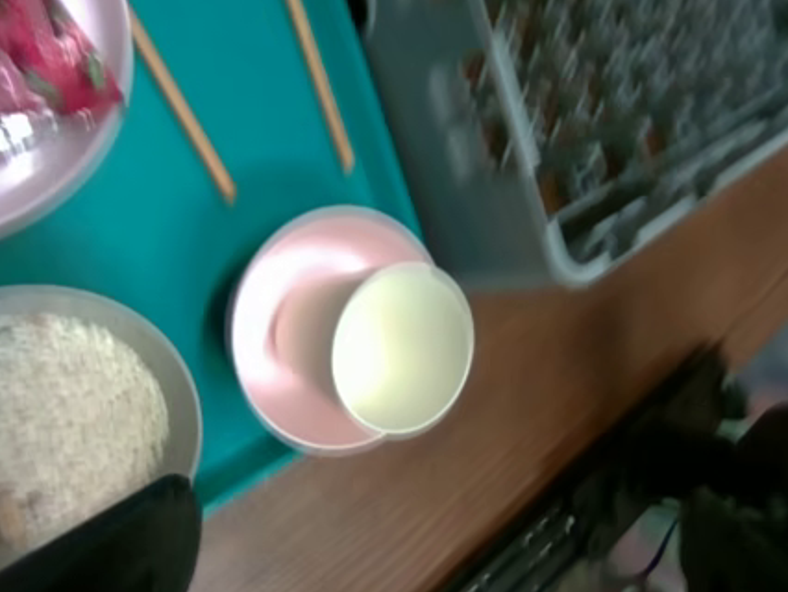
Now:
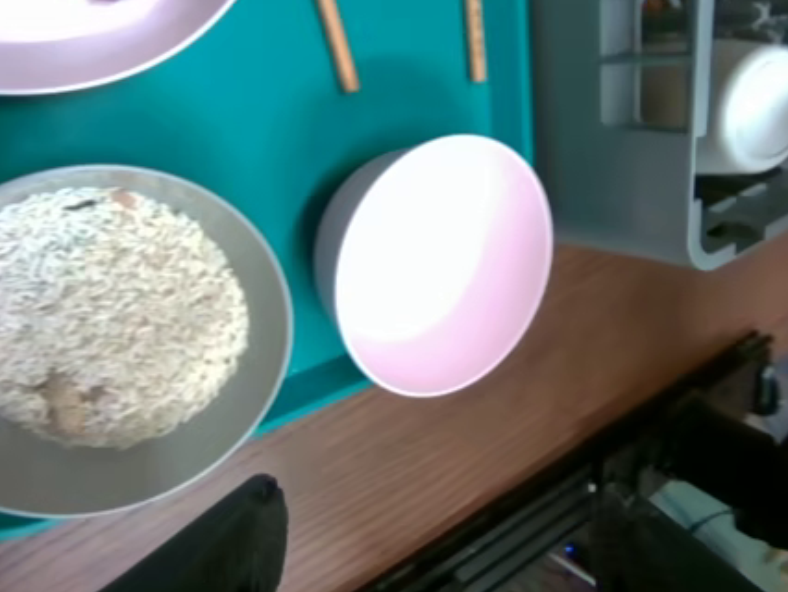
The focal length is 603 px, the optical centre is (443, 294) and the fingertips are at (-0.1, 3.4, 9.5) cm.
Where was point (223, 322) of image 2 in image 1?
[144, 412]
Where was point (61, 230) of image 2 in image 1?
out of view
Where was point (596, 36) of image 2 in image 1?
[435, 107]
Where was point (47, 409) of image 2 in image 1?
out of view
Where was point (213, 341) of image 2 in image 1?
[136, 431]
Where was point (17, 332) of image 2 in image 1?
out of view
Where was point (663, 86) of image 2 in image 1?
[495, 134]
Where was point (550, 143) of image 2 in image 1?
[429, 211]
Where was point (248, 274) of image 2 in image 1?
[157, 367]
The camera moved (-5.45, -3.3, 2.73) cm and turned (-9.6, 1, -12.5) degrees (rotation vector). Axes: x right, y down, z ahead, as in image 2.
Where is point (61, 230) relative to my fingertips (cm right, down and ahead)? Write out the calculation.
In image 1: out of view, so can't triangulate
Depth by eye ≈ 20.6 cm
Right of the camera ≈ -13.2 cm
Down from the camera ≈ -2.2 cm
Offset = (right, down, depth) − fingertips = (-13.2, -2.2, 20.6) − (-0.1, 3.4, 9.5) = (-13.1, -5.6, 11.1) cm
If I closed now, would that point be between the fingertips? no
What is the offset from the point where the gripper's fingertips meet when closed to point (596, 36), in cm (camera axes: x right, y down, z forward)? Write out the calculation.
In image 1: (435, 107)
Lens distortion: small
With the camera's turn undone = (435, 107) rotated by (9.6, -1, 12.5) degrees = (479, -8)
Parallax in x = 479 − 596 = -117 px
Pixels from centre = 479 − 443 = 36 px
Depth = (focal length × move right − pixels from centre × move ahead) ÷ parallax = (603 × (-5.45) − 36 × 2.73) ÷ (-117) = (-3286.35 − 98.28) ÷ (-117) = -3384.63 ÷ (-117) = 28.9 cm
Right of the camera = (x − centre x) × depth ÷ focal length = (596 − 443) × 28.9 ÷ 603 = 7.3 cm
Down from the camera = (y − centre y) × depth ÷ focal length = (36 − 294) × 28.9 ÷ 603 = -12.4 cm
Offset = (right, down, depth) − fingertips = (7.3, -12.4, 28.9) − (-0.1, 3.4, 9.5) = (7.4, -15.8, 19.4) cm
If I closed now, would that point be between the fingertips? no
